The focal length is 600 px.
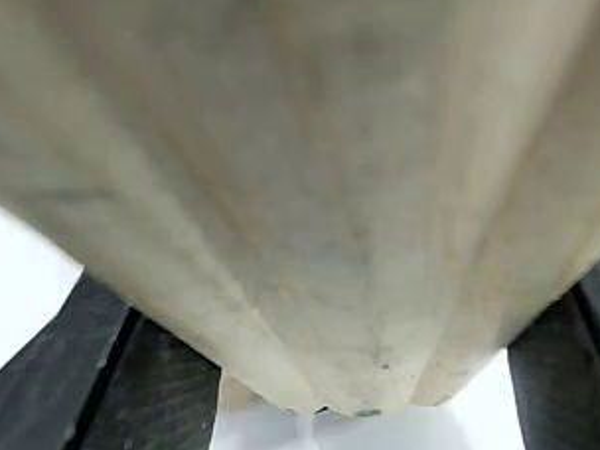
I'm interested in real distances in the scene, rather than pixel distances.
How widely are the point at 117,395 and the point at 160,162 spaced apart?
0.086 ft

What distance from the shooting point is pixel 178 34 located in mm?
42

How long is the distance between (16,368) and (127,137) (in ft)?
0.103

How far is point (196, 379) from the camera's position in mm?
81

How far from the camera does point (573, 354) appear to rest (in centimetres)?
6.2

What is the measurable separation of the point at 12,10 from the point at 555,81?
0.039 metres

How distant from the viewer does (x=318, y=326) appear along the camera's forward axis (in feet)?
0.230

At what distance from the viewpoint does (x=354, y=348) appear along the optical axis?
76 millimetres

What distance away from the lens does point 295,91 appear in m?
0.045

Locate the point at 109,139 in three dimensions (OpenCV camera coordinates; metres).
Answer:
(-0.015, -0.007, 0.049)

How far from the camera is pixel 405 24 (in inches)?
1.58

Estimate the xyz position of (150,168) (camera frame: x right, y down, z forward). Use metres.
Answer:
(-0.012, -0.005, 0.052)

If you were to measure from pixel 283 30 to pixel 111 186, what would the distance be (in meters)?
0.022

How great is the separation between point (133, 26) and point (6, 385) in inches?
1.64

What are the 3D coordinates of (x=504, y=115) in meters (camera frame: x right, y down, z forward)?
(0.016, -0.009, 0.046)

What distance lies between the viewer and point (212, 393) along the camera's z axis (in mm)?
86

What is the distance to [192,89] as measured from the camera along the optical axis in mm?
45
